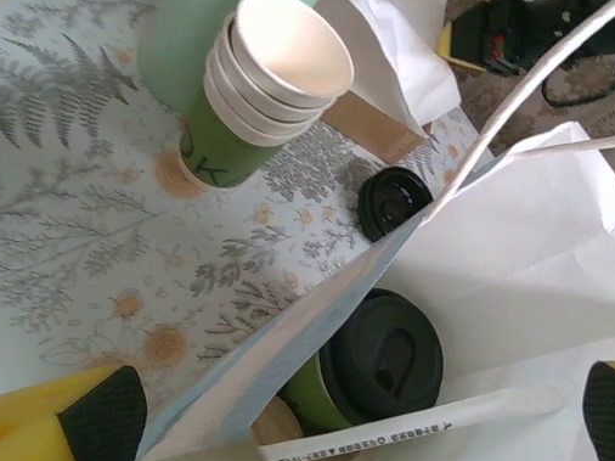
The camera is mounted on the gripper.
Operator: Switching sharp focus from the takeout coffee to the loose black lid, should the focus distance move nearer or farther? Answer in JSON.
Robot: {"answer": "farther"}
Operator: Would the horizontal pixel coordinate of the centre be larger than that of the white paper bag at x=569, y=235? Answer in JSON.
Robot: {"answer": "no"}
Operator: Should the gripper head left in the camera's view if it wants to get sideways closer to the loose black lid? Answer in JSON.
Robot: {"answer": "no"}
